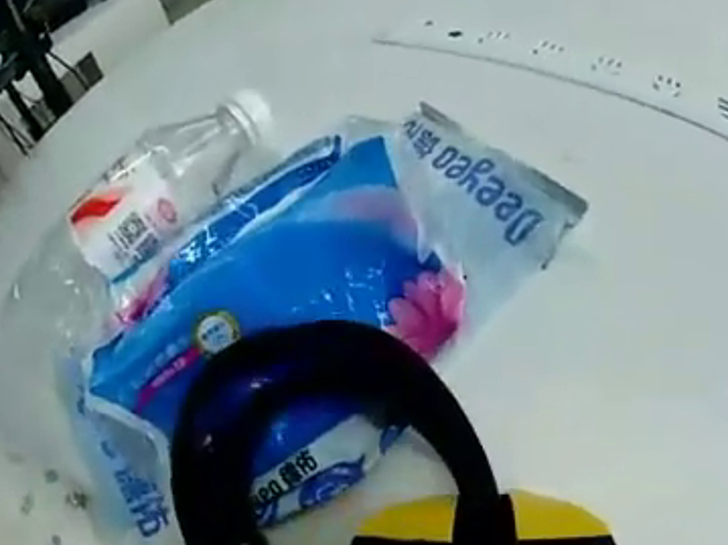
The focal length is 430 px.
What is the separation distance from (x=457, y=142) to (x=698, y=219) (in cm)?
11.6

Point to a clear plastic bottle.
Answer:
(134, 215)

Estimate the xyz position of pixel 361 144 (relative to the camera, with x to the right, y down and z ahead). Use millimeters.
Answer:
(-2, -44, 143)

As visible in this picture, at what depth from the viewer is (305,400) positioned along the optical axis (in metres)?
0.136

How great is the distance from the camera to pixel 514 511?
86 mm

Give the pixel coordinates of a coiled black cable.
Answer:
(319, 458)

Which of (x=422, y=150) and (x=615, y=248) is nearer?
(x=615, y=248)

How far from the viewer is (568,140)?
0.191m

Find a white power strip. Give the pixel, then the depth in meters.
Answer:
(583, 73), 0.224 meters

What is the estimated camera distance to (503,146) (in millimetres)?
198

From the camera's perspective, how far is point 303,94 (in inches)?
10.82

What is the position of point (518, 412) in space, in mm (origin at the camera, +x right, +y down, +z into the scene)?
(49, 46, 127)

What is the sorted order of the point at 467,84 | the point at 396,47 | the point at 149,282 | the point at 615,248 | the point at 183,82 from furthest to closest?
the point at 183,82, the point at 396,47, the point at 467,84, the point at 149,282, the point at 615,248

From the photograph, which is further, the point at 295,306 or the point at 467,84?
the point at 467,84

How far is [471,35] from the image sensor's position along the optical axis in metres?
0.278

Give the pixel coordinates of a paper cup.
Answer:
(5,511)

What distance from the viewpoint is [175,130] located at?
195 millimetres

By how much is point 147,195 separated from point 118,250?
1.06 inches

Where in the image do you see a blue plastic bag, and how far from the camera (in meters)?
[307, 266], 0.141 meters

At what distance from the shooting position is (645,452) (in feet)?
0.348

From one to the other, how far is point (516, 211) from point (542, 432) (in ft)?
0.262

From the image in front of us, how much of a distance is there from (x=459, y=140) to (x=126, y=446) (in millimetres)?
183
